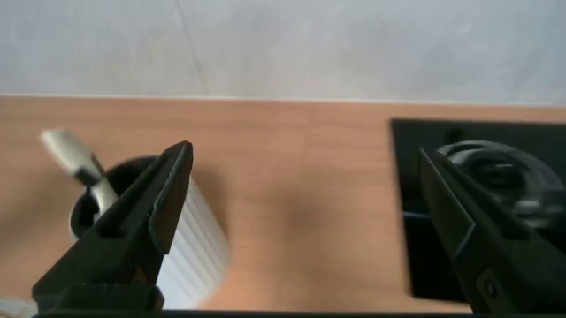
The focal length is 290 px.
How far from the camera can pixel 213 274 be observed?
1.520 ft

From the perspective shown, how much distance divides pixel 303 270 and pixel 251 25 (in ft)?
1.76

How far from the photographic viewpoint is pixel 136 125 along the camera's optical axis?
831mm

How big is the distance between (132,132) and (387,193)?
0.70m

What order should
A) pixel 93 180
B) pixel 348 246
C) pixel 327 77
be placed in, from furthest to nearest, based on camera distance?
pixel 327 77 → pixel 348 246 → pixel 93 180

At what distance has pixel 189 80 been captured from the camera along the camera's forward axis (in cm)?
80.6

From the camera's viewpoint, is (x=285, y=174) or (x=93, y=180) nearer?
(x=93, y=180)

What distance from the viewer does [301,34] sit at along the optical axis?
2.133ft

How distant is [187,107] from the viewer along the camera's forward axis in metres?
0.83

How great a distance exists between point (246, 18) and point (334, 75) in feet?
0.80

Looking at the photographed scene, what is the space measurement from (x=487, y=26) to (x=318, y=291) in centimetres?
59.8

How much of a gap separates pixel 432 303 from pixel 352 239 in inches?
5.91

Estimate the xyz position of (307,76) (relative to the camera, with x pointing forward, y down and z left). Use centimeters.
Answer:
(72.1, -20.7, -6.5)

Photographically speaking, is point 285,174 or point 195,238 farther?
point 285,174

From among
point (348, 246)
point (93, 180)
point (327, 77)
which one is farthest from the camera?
point (327, 77)

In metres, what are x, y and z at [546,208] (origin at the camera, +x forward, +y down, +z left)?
(0.490, 0.085, -0.455)

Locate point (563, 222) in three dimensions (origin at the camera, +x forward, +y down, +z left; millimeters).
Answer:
(478, 105, -472)

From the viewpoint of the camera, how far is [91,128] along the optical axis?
33.81 inches

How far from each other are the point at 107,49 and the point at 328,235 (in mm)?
761

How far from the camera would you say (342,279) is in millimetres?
468

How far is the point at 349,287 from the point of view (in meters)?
0.46

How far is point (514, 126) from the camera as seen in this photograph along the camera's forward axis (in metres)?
0.63

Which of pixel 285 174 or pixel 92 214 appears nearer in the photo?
pixel 92 214
